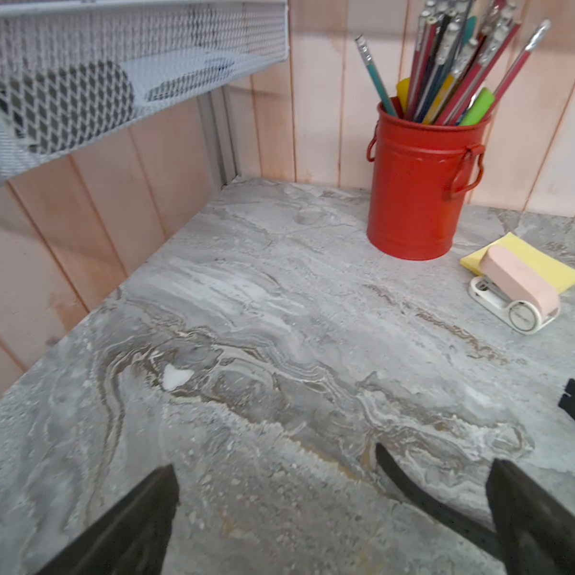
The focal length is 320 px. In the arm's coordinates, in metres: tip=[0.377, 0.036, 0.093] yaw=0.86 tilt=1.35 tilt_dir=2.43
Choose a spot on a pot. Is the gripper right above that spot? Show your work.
Pot: at (419, 198)
Where the gripper would land: (330, 558)
Gap right in the image ≈ 0.071 m
Gap up in the image ≈ 0.214 m
Image right, in the arm's axes = (cos(yaw), sin(yaw)) = (cos(0.86), sin(0.86)) = (0.652, 0.758)
Image up, in the arm's axes = (-sin(yaw), cos(yaw)) = (-0.758, 0.652)
Move = gap right × image right + gap up × image up = 0.071 × (0.652, 0.758) + 0.214 × (-0.758, 0.652) = (-0.116, 0.193) m
Target = tip + move = (0.377, 0.036) + (-0.116, 0.193) = (0.261, 0.229) m
Distance to move = √((-0.116)² + 0.193²) = 0.225 m
Lined up (within 0.02 m)? 0.225 ≥ 0.02, so no
